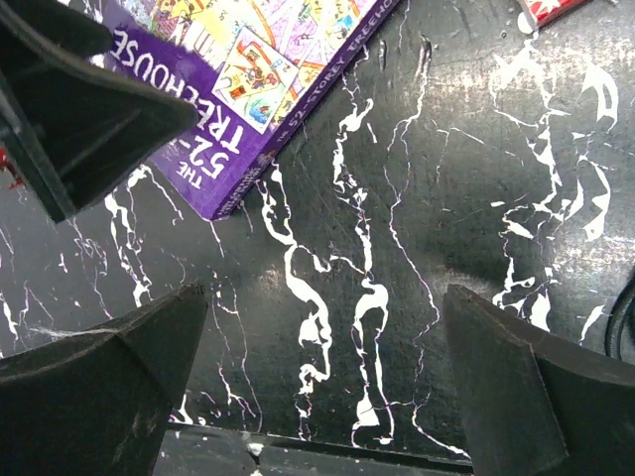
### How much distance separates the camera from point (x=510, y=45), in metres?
0.192 metres or so.

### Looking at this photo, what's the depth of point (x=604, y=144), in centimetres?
Depth: 18.4 centimetres.

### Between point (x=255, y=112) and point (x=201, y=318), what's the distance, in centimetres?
Around 12.1 centimetres.

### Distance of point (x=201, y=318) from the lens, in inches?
Approximately 6.0 inches.

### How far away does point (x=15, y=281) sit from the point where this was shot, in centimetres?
39.1 centimetres from the camera.

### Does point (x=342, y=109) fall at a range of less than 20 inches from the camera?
Yes.

